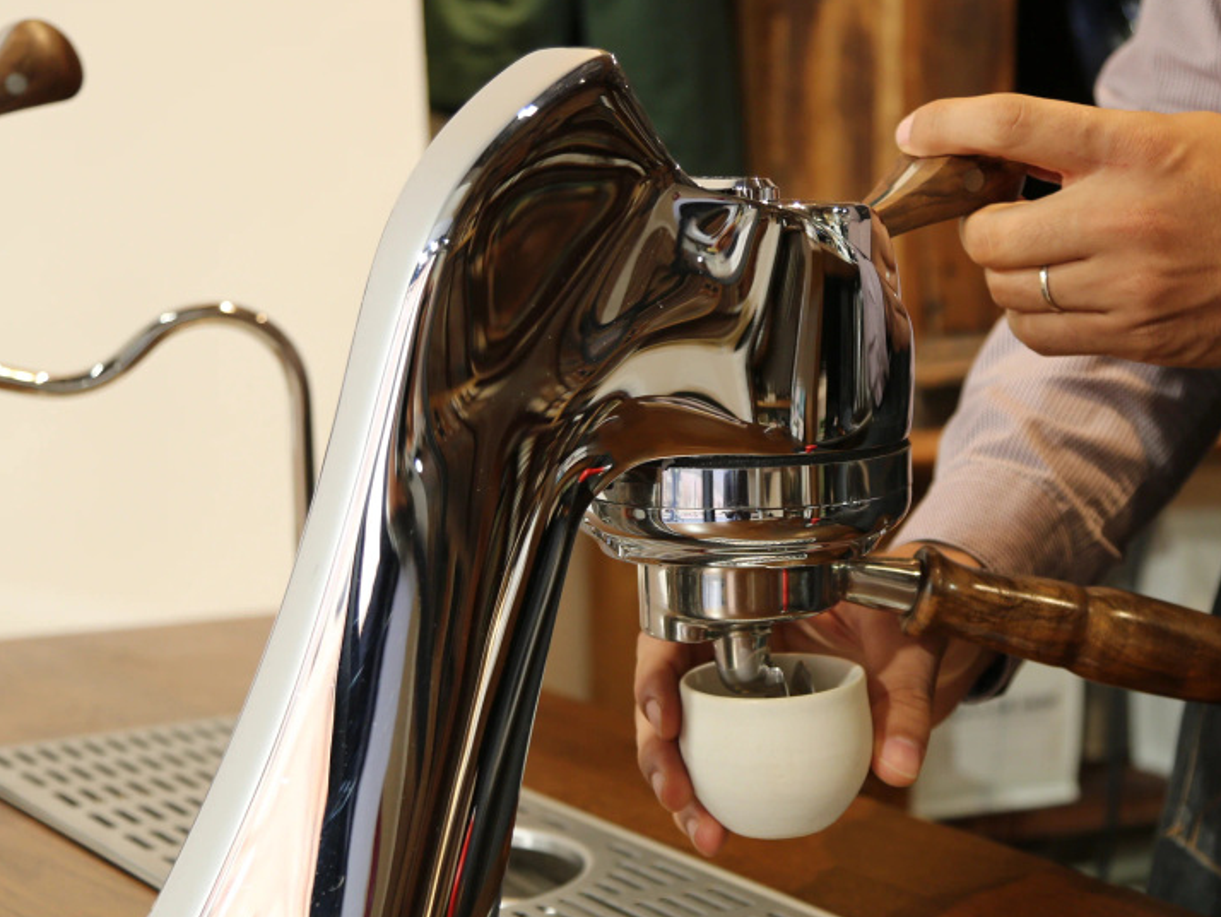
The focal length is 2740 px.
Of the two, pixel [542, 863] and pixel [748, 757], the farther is pixel [542, 863].
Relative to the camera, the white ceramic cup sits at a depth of 35.8in.
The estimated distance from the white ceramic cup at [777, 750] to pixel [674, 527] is 3.3in.
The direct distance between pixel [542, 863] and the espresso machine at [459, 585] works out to 14.9in.
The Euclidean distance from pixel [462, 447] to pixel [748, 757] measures 5.9in.
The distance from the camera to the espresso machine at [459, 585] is 33.3in.
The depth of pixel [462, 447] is 33.0in.
